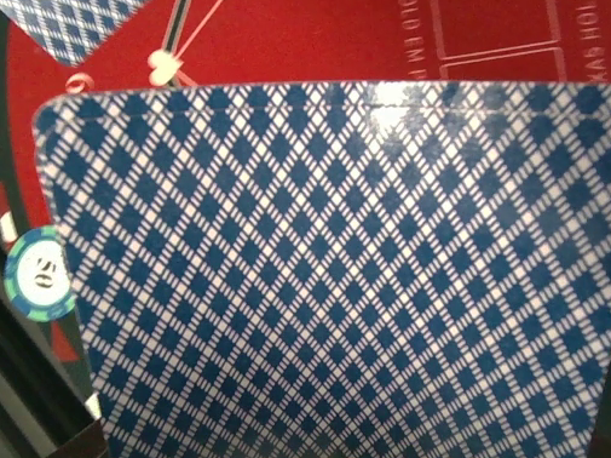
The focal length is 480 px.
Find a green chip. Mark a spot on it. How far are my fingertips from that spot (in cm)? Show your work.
Where the fingertips would meet: pixel (335, 388), depth ≈ 9.6 cm
Green chip: pixel (38, 274), depth ≈ 20.0 cm
Forward = object depth - fingertip depth = 20.0 - 9.6 = 10.4 cm
Right of the fingertips ≈ -12.3 cm
Down from the fingertips ≈ -1.2 cm
Total distance = √(forward² + right² + down²) = √(10.4² + (-12.3)² + (-1.2)²) = 16.2 cm
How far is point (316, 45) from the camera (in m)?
0.203
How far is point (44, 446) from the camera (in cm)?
21.4
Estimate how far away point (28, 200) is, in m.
0.222
